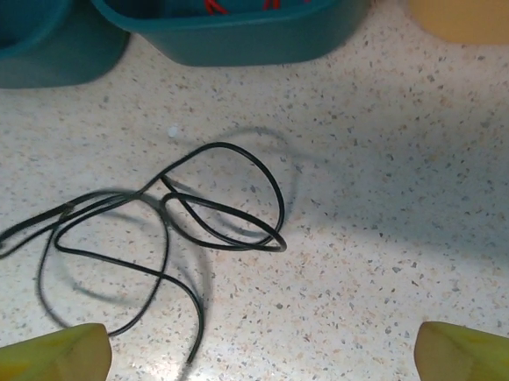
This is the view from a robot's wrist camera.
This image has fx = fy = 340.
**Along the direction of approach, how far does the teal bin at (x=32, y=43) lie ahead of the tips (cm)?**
14.6 cm.

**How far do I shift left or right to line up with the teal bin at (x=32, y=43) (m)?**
0.129 m to the left.

